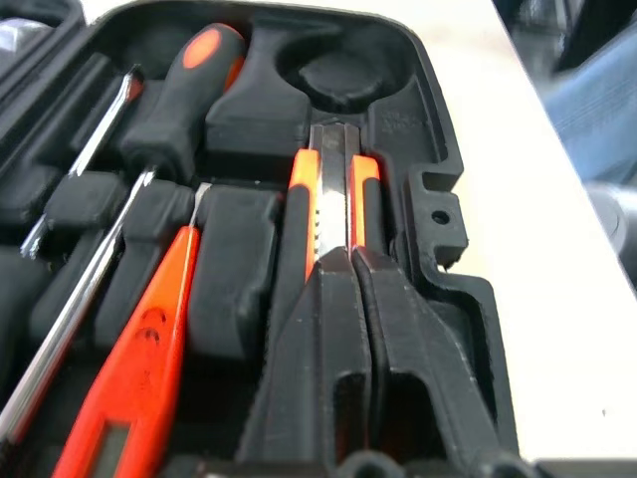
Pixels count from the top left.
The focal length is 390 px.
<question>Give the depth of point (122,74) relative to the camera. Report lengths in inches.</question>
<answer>around 6.4 in</answer>
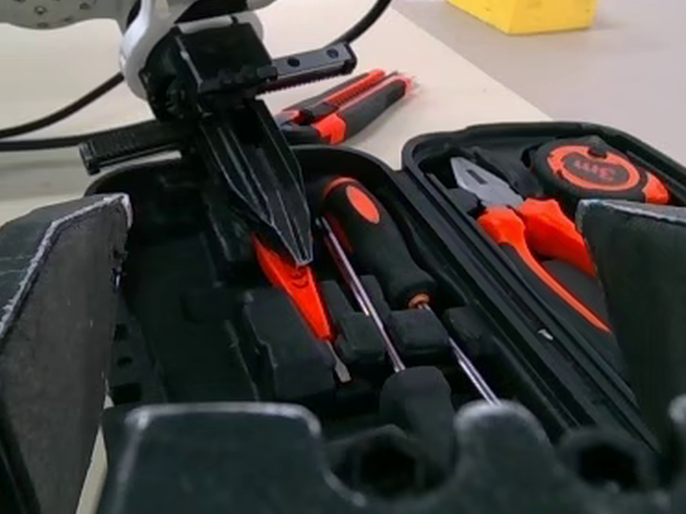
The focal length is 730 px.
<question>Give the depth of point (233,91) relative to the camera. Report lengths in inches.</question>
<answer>around 10.8 in</answer>
